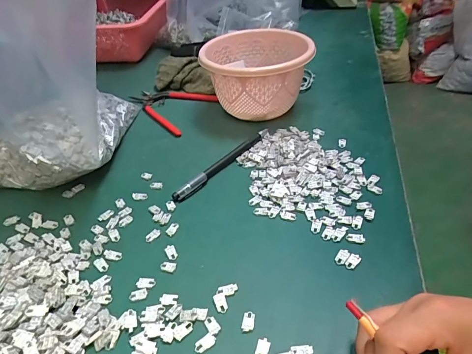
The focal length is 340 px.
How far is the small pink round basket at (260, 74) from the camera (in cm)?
46.6
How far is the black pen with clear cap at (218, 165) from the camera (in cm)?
39.1
